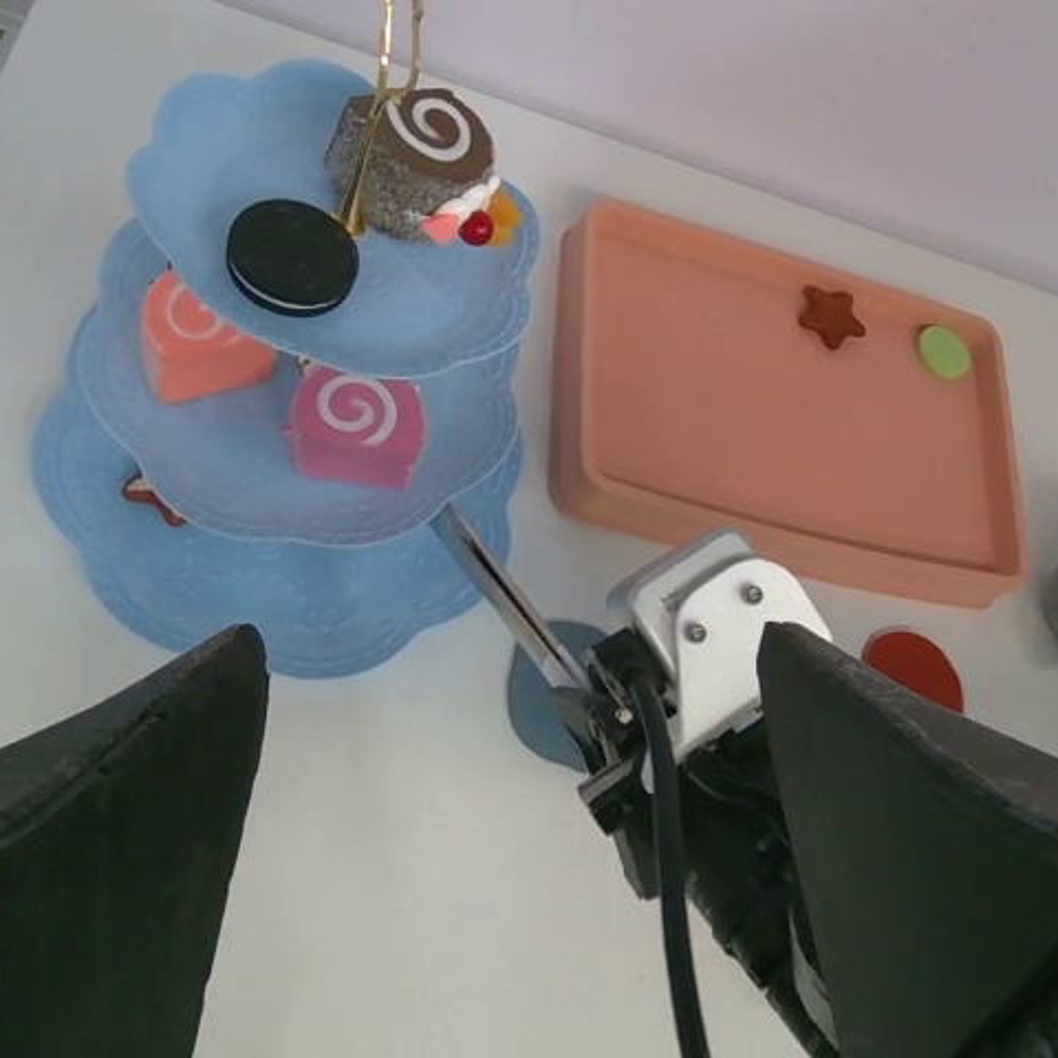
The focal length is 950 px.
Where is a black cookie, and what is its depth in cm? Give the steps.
Location: (292, 254)
Edges: (225, 257), (358, 257)
Size in pixels = 358 - 225 = 133 px
Real size: about 4.6 cm
Distance from the camera = focal length * real size / size in pixels = 950 * 4.6 / 133 = 32.9 cm
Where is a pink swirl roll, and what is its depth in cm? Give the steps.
Location: (355, 424)
Edges: (293, 417), (425, 441)
Size in pixels = sqrt((425 - 293)^2 + (441 - 417)^2) = 134 px
Real size: about 5.7 cm
Distance from the camera = focal length * real size / size in pixels = 950 * 5.7 / 134 = 40.4 cm
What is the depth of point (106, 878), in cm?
9.1
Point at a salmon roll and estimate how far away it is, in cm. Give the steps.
Location: (190, 353)
Edges: (141, 315), (234, 389)
Size in pixels = sqrt((234 - 141)^2 + (389 - 315)^2) = 119 px
Real size: about 4.8 cm
Distance from the camera = focal length * real size / size in pixels = 950 * 4.8 / 119 = 38.3 cm
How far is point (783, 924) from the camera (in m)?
0.277
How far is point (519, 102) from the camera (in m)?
0.701
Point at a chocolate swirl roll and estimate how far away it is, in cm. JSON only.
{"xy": [417, 155], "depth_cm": 34.5}
